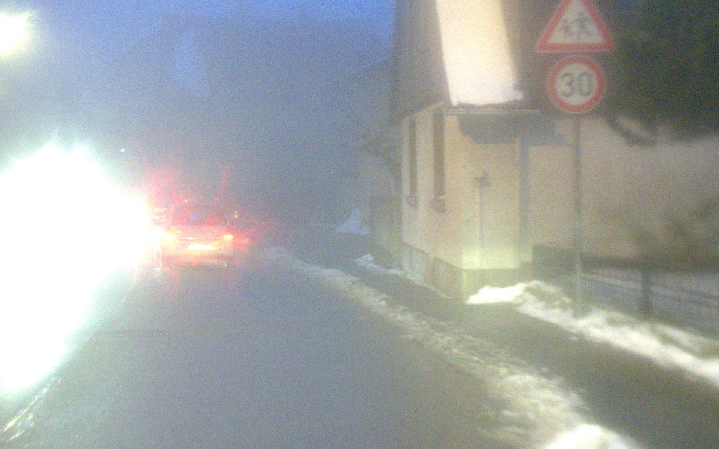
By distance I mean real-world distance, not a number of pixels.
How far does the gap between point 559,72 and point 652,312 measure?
104 inches

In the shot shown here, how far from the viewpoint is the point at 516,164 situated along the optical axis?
1639cm

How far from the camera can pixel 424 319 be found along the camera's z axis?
14986mm

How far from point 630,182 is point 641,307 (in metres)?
4.07

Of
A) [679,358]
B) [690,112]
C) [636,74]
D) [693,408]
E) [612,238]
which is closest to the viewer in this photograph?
[693,408]

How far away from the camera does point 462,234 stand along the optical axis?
684 inches

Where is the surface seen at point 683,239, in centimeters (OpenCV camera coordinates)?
(420, 25, 1650)

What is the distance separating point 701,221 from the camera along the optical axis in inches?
649

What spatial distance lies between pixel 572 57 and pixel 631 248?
4175 millimetres

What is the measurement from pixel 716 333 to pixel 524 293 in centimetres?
581

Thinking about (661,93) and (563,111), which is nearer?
(661,93)

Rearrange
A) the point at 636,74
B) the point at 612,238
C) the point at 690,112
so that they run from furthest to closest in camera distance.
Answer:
the point at 612,238 > the point at 636,74 > the point at 690,112

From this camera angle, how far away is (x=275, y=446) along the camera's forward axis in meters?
7.74

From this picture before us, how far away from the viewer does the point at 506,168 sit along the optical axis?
16454 millimetres

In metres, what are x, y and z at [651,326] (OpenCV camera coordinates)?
(2.71, 0.98, 11.80)

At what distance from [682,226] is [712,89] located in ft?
17.1

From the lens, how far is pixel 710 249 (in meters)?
16.5

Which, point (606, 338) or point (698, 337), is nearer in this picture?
point (698, 337)

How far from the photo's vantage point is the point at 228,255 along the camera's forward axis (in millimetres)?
26781

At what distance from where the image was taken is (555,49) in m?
13.1

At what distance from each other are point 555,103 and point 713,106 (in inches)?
85.5

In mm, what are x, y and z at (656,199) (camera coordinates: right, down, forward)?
(3859, -257, 16546)

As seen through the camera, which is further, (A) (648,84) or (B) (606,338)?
(B) (606,338)
